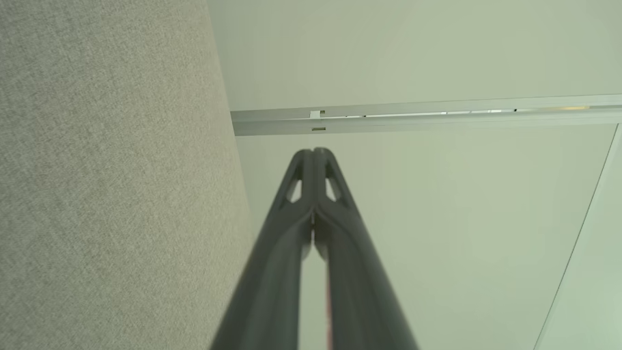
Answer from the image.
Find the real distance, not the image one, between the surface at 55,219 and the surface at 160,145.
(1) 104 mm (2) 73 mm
1
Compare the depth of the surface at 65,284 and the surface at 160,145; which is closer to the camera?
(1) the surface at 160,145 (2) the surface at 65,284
2
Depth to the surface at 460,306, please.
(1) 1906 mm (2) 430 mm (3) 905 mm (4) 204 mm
3
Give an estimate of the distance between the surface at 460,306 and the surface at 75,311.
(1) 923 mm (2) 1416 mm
1
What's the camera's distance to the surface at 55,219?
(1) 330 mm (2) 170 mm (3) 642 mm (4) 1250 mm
2
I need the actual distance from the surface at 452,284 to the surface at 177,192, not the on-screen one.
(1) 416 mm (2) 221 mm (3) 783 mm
3
